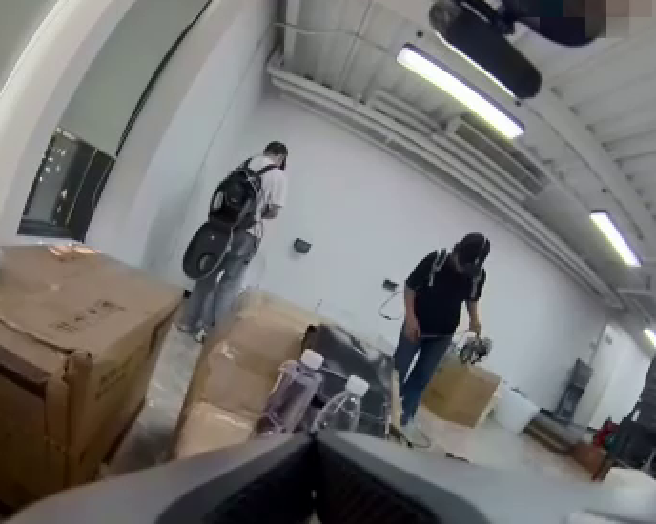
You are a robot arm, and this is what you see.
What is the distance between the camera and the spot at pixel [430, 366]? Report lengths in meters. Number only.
1.80

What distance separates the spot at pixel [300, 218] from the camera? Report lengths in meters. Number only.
2.96

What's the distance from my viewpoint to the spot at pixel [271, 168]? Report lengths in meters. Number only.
1.97

